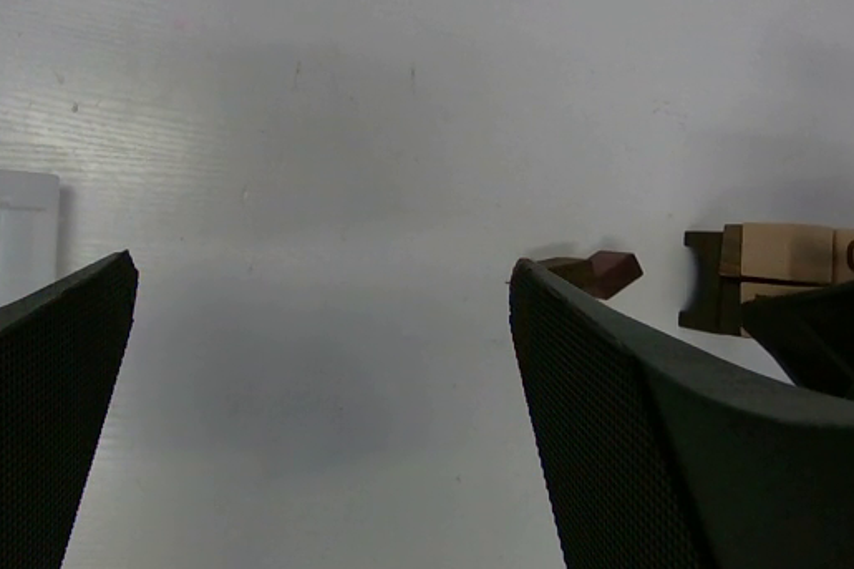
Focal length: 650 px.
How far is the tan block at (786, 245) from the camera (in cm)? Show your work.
Real size ≈ 2.9 cm
Endpoints: (785, 280), (788, 224)
Apparent size = sqrt((788 - 785)^2 + (280 - 224)^2) = 56 px
Depth = focal length * real size / apparent size = 650 * 2.9 / 56 = 33.7 cm
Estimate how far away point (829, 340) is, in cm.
29.2
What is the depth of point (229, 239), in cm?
32.8
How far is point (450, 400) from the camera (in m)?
0.356
